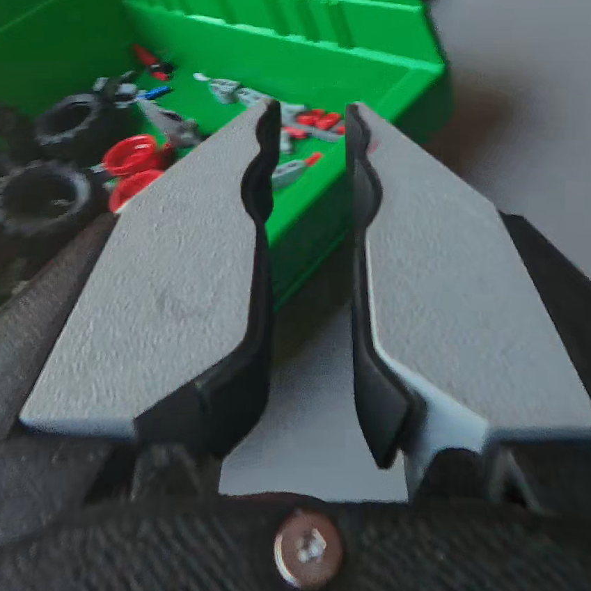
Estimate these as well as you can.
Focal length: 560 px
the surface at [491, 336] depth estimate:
7.7cm
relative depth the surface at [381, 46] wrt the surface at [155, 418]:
16.4cm
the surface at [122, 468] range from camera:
6.9cm
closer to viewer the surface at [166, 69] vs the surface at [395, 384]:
the surface at [395, 384]
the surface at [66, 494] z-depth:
6.5cm
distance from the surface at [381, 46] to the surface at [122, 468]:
21.9cm
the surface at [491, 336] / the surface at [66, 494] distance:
5.3cm
